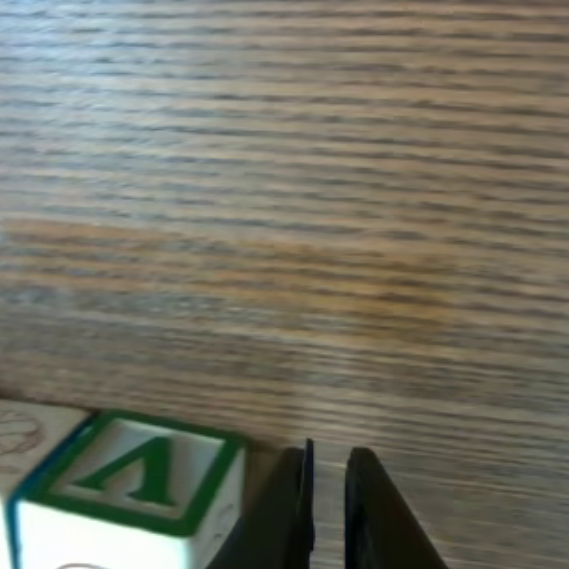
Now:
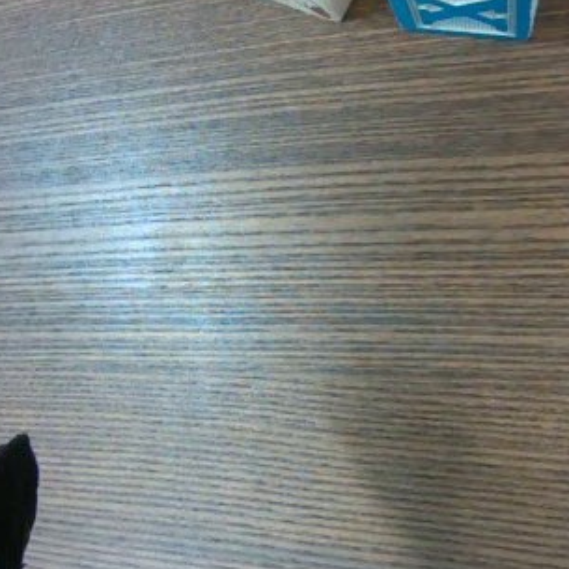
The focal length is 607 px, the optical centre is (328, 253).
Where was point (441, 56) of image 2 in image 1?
out of view
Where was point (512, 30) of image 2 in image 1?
out of view
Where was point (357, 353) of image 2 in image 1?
out of view
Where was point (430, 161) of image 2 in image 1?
out of view
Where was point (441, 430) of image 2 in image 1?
out of view
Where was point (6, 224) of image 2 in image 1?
out of view
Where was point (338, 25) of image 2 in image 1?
out of view
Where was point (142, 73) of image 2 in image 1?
out of view
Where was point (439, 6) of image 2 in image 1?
out of view
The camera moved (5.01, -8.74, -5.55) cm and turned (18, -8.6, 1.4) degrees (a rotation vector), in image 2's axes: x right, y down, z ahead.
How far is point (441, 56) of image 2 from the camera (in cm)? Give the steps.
Match in image 1: out of view, so can't triangulate
Depth by eye: about 14.4 cm
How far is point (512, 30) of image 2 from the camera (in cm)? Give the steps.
Match in image 1: out of view, so can't triangulate
Depth by eye: about 13.3 cm
